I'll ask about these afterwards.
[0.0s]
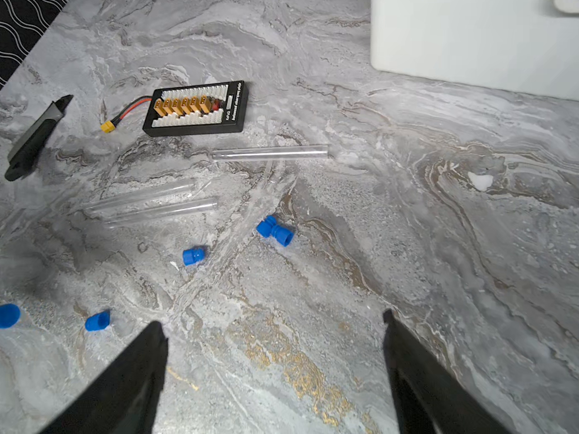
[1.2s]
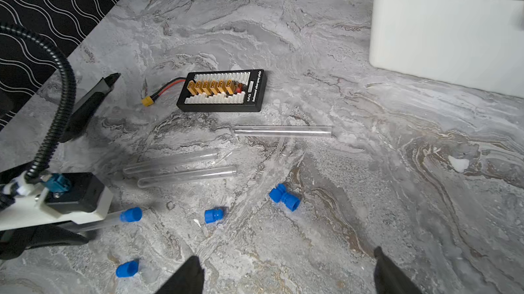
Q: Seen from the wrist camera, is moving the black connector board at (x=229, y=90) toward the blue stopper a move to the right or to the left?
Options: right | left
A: left
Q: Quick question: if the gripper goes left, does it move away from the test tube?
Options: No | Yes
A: No
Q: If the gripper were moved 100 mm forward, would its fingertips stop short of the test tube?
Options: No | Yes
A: Yes
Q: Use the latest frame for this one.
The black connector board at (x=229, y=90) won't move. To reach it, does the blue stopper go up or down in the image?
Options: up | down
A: up
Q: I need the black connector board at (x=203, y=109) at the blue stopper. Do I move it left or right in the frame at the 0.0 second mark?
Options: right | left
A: left
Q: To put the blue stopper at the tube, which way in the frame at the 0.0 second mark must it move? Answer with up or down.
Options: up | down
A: up
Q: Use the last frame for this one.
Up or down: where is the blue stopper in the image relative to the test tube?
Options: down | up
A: down
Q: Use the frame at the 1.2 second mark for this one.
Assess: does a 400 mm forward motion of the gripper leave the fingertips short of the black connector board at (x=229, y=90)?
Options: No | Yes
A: No
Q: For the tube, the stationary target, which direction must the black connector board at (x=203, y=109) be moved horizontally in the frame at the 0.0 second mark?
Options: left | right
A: right
